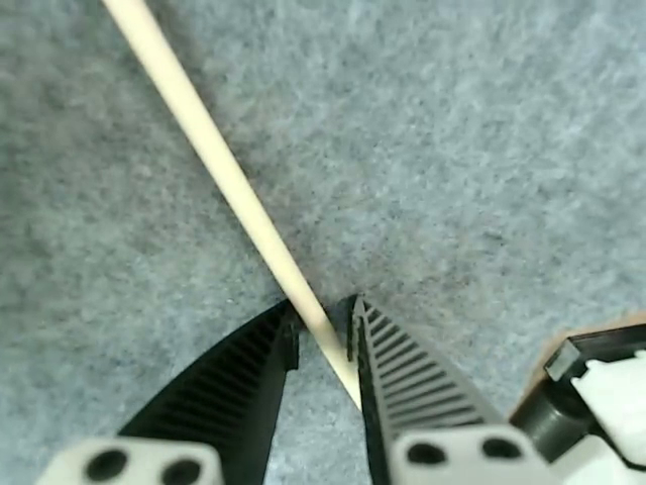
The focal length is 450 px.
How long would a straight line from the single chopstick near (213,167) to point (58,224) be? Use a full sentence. From the single chopstick near (213,167) to point (58,224) it is 38 millimetres.
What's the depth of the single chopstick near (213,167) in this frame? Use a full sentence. The camera sees the single chopstick near (213,167) at a depth of 94 millimetres.
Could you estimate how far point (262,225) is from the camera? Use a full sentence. As far as I can tell, point (262,225) is 102 millimetres from the camera.
